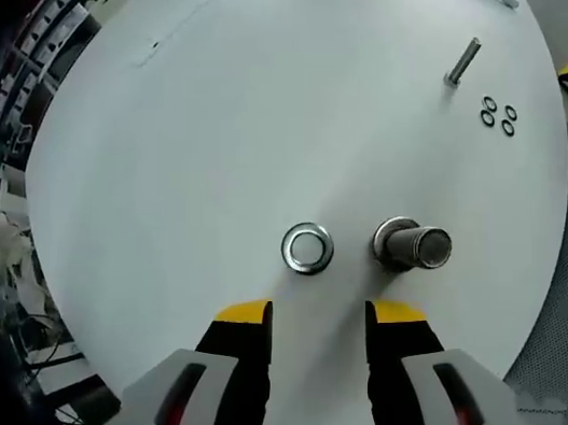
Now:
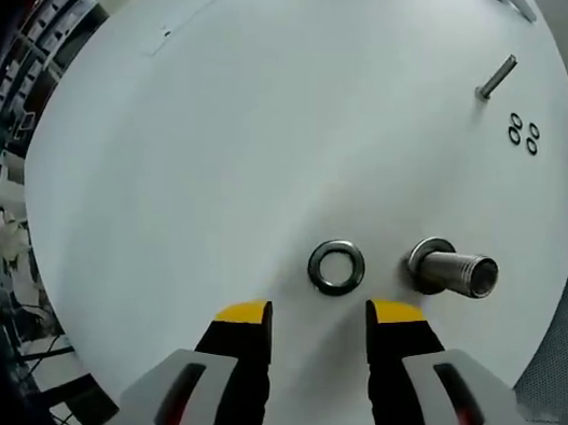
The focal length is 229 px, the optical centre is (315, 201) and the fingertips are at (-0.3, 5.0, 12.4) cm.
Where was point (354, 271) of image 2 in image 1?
[324, 253]
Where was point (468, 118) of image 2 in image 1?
[437, 104]
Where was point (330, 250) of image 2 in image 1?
[300, 233]
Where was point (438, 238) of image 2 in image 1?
[403, 218]
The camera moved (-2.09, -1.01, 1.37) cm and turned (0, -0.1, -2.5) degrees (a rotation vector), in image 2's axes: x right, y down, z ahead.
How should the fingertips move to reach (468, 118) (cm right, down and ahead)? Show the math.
Match in image 1: (437, 104)
Lens distortion: too large to triangulate
Depth ≈ 15.9 cm
Right of the camera ≈ 13.5 cm
Down from the camera ≈ -7.3 cm
From the fingertips = (right, down, depth) − fingertips = (13.5, -7.3, 15.9) − (-0.3, 5.0, 12.4) = (13.8, -12.3, 3.5) cm
Between the fingers? no
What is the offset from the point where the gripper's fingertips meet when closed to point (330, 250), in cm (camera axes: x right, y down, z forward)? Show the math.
Match in image 1: (300, 233)
Lens distortion: small
With the camera's turn undone = (300, 233) rotated by (0, 0.1, 2.5) degrees = (299, 232)
Parallax in x = 299 − 330 = -31 px
Pixels from centre = 299 − 315 = -16 px
Depth = (focal length × move right − pixels from centre × move ahead) / parallax = (229 × (-2.09) − (-16) × 1.37) / (-31) = (-478.61 − (-21.92)) / (-31) = -456.69 / (-31) = 14.7 cm
Right of the camera = (x − centre x) × depth / focal length = (330 − 315) × 14.7 / 229 = 1.0 cm
Down from the camera = (y − centre y) × depth / focal length = (250 − 201) × 14.7 / 229 = 3.1 cm
From the fingertips = (right, down, depth) − fingertips = (1.0, 3.1, 14.7) − (-0.3, 5.0, 12.4) = (1.3, -1.9, 2.3) cm
Between the fingers? no
